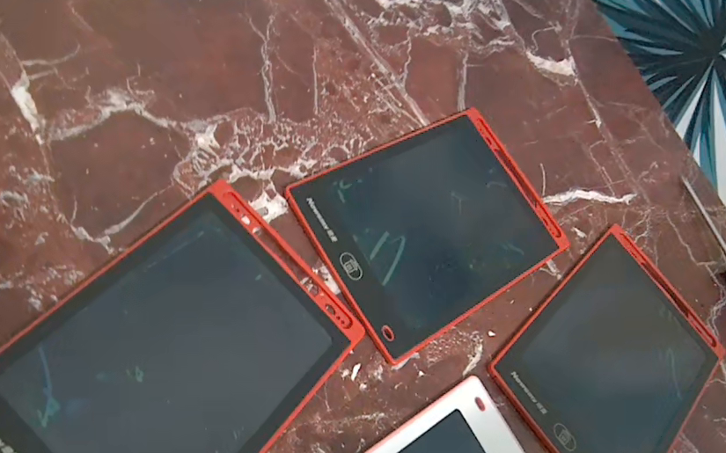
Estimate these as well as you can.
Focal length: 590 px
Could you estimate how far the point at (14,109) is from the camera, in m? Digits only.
0.370
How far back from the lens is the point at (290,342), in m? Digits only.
0.378
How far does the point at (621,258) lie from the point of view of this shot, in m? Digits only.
0.567
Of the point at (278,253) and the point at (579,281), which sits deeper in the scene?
point at (579,281)
